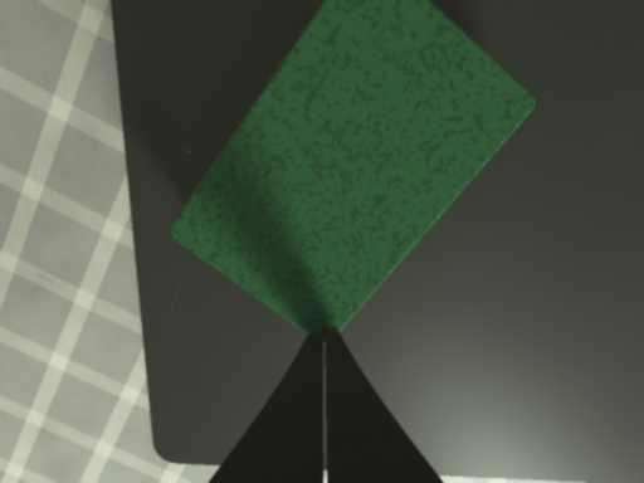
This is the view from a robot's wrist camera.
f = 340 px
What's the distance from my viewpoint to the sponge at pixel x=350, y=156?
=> Around 4.5 inches.
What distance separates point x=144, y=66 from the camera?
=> Close to 5.3 inches.
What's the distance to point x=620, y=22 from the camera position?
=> It's roughly 5.0 inches from the lens.
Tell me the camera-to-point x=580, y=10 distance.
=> Close to 5.0 inches.
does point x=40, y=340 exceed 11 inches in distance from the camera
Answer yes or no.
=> No
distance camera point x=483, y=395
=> 6.4 inches.
